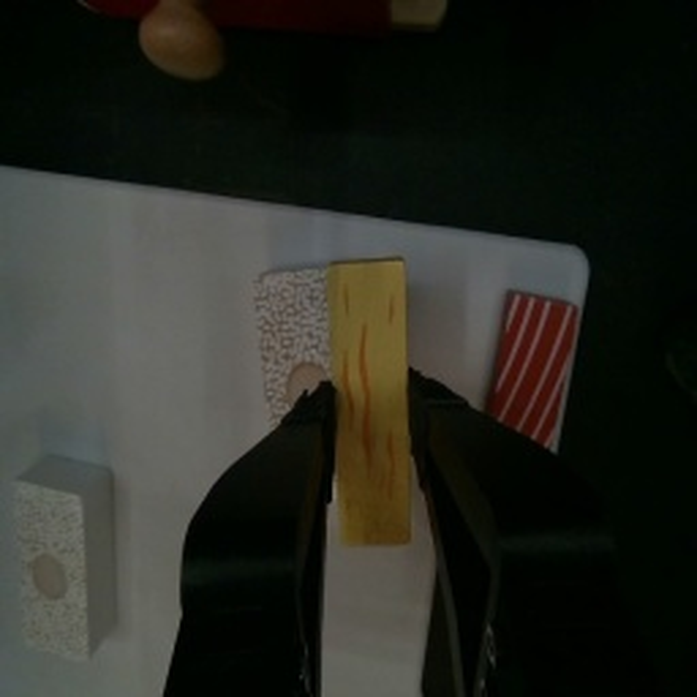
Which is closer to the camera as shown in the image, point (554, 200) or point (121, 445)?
point (554, 200)

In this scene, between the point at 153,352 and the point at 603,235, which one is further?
the point at 153,352

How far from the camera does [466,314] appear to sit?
0.17 meters

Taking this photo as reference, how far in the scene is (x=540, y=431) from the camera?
0.535ft

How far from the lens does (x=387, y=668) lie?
198 mm

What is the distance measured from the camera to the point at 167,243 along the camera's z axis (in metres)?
0.18

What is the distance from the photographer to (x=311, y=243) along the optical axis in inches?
6.74

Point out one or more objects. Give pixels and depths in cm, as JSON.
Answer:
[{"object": "rice", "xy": [292, 333], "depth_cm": 17.6}, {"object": "pale board", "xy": [151, 314], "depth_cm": 18.6}]

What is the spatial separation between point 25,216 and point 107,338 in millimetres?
55

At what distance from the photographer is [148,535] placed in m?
0.20

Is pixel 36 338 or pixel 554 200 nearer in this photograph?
pixel 554 200

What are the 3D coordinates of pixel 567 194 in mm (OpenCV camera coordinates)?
(79, -41, 154)

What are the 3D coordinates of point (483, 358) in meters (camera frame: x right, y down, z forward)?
(0.051, 0.003, 0.166)

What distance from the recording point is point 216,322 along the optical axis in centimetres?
18.2

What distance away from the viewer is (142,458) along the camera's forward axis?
0.20 metres

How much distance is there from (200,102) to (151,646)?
199 millimetres

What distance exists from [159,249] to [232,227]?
3.5 cm

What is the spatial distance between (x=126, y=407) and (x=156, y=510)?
0.129 ft
